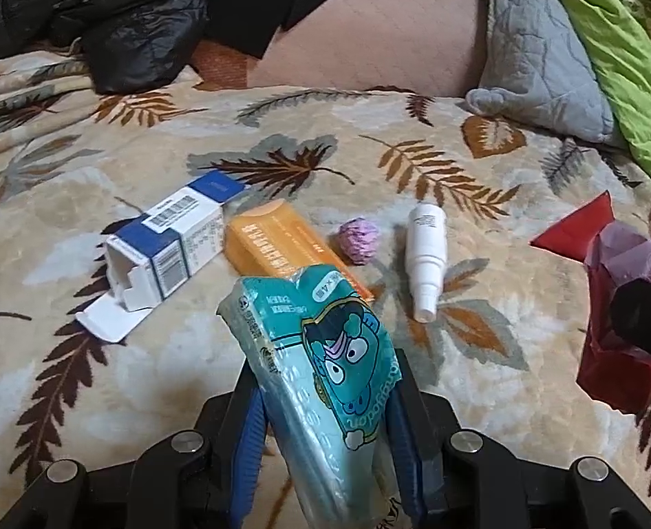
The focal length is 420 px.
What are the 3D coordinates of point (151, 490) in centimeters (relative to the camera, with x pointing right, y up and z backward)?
(-3.1, -4.0, -6.3)

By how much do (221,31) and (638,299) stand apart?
59.2 centimetres

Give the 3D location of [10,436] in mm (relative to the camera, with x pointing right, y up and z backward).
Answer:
(-163, -91, -162)

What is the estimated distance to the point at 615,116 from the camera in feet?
1.803

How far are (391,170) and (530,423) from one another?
280mm

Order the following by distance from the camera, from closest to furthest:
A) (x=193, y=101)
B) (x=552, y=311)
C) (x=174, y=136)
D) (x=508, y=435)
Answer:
1. (x=508, y=435)
2. (x=552, y=311)
3. (x=174, y=136)
4. (x=193, y=101)

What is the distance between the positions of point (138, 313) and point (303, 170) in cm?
21.1

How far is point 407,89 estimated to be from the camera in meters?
0.650

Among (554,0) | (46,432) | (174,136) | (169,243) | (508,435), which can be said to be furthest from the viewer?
(554,0)

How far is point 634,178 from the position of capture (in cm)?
51.8

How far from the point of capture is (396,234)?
0.338 meters

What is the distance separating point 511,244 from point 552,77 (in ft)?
1.179

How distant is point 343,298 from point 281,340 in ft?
0.070

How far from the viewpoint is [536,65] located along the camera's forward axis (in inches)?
21.08

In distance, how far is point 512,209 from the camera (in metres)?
0.402

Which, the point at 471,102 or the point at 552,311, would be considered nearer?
the point at 552,311

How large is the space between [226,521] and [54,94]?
539 mm

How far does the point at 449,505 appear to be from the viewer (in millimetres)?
67

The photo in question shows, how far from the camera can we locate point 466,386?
24.1cm

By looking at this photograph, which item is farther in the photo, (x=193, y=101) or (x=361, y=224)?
(x=193, y=101)

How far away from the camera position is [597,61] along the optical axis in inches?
21.58

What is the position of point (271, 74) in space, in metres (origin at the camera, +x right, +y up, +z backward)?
(-0.080, 0.277, -0.575)

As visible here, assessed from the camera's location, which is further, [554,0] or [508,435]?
[554,0]
